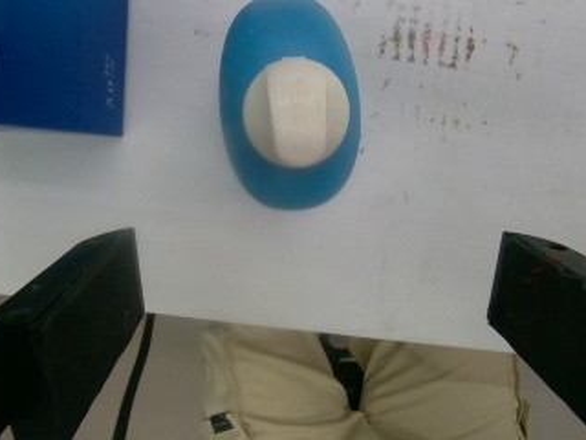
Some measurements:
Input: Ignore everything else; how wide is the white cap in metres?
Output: 0.032
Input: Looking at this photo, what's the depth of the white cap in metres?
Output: 0.113
